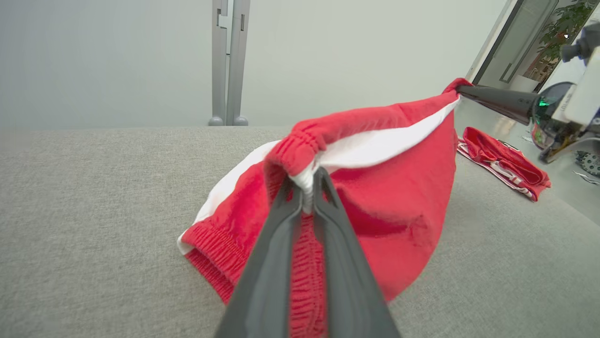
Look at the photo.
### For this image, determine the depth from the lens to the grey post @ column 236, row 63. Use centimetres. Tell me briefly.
Somewhere near 58.3 cm.

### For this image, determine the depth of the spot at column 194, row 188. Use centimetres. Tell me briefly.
Somewhere near 22.6 cm.

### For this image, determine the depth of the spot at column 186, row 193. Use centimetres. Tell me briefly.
Somewhere near 21.8 cm.

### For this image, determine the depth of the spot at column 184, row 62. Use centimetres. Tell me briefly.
Somewhere near 53.2 cm.

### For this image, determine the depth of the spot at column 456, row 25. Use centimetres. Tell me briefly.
Somewhere near 78.6 cm.

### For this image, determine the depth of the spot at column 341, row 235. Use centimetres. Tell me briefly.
Somewhere near 7.0 cm.

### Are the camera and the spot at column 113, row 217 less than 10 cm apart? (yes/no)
No.

